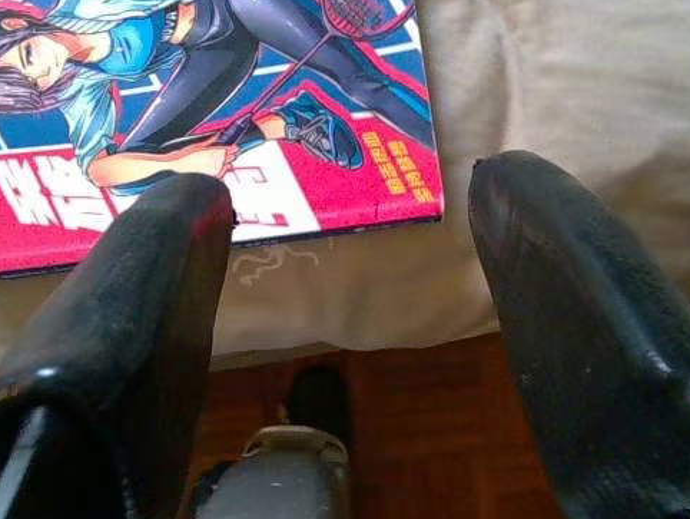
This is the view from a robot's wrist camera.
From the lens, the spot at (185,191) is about 0.08 meters away.
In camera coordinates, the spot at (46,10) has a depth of 0.24 meters.
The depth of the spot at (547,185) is 0.08 meters.
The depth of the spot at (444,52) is 0.24 meters.
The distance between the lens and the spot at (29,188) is 0.23 meters.
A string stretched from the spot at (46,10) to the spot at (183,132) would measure 0.09 meters.
